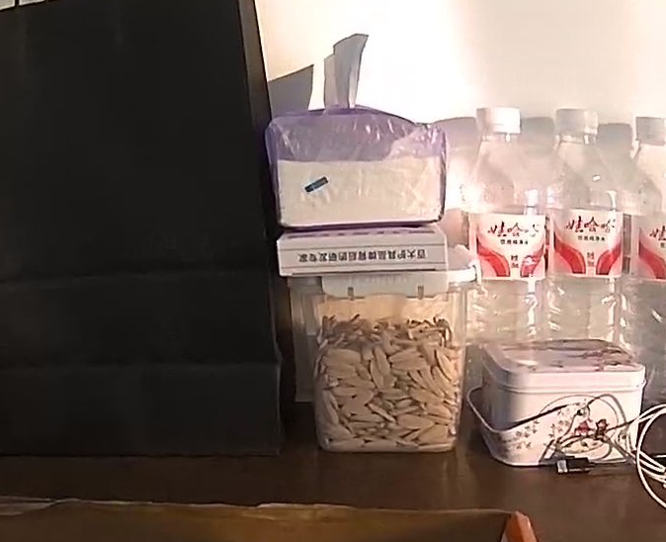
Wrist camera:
Prompt: The tin at 560,396 is how far from the camera? Round it.
Response: 18 in

Prompt: How far does pixel 411,4 lie from the point of view of this shot? Round it.
Response: 21 in

Prompt: Of pixel 182,517 and pixel 514,54, which one is farther from the camera?
Response: Pixel 514,54

